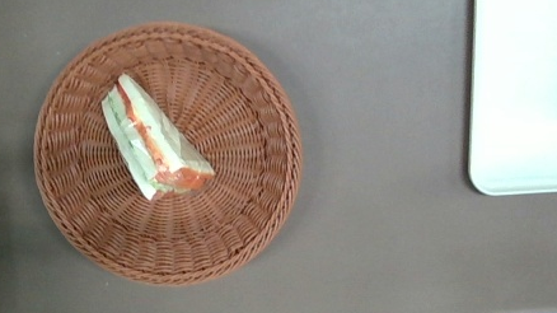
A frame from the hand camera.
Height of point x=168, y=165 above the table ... 0.127 metres
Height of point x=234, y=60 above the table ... 0.051 metres
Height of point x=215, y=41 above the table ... 0.058 metres
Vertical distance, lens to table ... 0.587 metres
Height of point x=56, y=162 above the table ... 0.039 metres
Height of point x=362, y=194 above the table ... 0.000 metres
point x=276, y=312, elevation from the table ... 0.000 metres
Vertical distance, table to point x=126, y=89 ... 0.052 metres
